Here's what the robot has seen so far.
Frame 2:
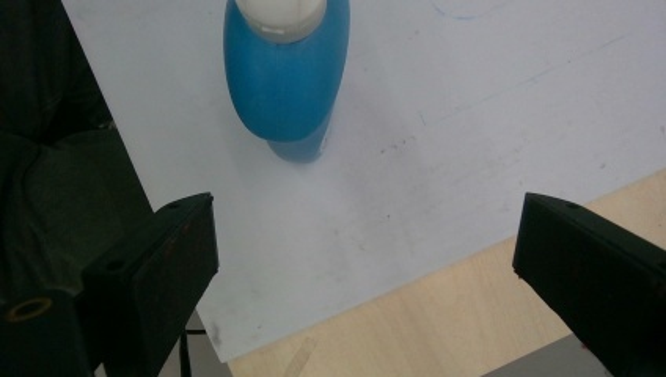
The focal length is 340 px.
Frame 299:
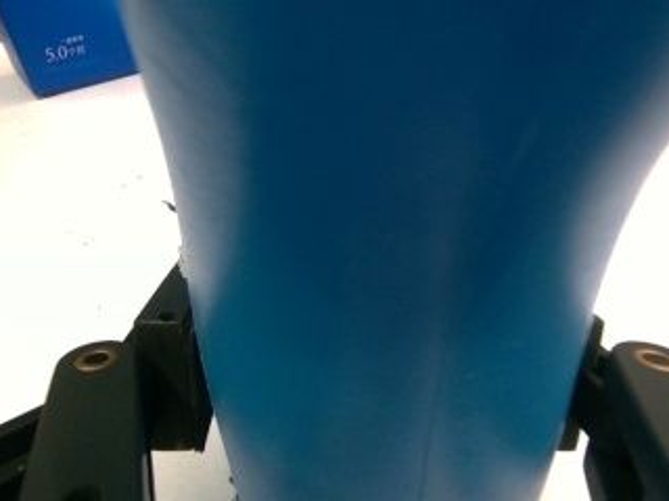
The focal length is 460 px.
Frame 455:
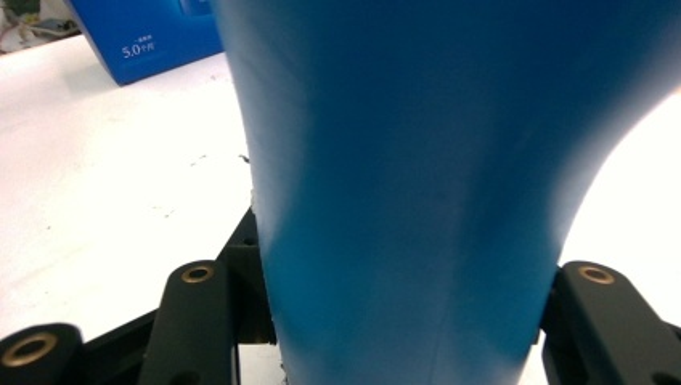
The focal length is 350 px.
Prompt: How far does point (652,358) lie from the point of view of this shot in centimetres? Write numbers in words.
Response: five centimetres

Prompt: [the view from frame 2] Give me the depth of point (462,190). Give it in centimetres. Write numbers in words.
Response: thirty-one centimetres

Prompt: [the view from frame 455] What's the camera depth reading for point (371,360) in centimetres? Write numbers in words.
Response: seven centimetres

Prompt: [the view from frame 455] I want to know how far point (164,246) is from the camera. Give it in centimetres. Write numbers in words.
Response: twenty-one centimetres

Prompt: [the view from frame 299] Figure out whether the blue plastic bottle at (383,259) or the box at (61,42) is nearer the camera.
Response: the blue plastic bottle

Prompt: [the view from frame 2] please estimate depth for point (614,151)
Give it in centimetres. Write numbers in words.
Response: thirty-one centimetres

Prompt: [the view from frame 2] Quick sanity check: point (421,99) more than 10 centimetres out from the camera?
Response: yep

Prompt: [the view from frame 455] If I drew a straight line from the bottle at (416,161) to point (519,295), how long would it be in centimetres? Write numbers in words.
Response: four centimetres

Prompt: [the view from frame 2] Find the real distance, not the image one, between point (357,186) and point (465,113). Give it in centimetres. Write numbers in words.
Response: twelve centimetres

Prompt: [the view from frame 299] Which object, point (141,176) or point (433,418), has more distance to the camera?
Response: point (141,176)

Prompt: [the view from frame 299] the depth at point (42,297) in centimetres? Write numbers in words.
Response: nineteen centimetres

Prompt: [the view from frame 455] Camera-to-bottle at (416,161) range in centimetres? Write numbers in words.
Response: five centimetres

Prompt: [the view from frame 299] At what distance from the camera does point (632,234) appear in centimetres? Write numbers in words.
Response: twenty-two centimetres

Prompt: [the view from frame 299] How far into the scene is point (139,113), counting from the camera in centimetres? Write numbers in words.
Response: thirty-four centimetres

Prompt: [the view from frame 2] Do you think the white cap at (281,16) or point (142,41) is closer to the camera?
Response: the white cap at (281,16)

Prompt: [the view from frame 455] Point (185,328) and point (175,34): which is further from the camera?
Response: point (175,34)

